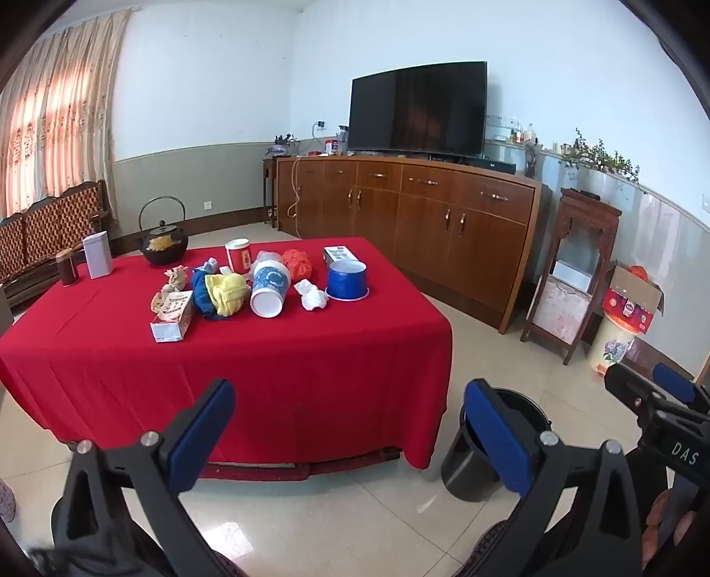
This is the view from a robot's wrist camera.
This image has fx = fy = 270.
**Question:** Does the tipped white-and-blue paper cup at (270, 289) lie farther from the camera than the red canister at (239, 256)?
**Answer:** no

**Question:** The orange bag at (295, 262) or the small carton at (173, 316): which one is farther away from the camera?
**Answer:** the orange bag

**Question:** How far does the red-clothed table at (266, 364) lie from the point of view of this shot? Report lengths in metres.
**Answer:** approximately 0.380 m

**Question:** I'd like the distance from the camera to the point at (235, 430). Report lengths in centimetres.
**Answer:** approximately 43.1 cm

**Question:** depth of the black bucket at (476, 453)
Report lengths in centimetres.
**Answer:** approximately 42.0 cm

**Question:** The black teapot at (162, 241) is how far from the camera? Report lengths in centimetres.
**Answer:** approximately 58.5 cm

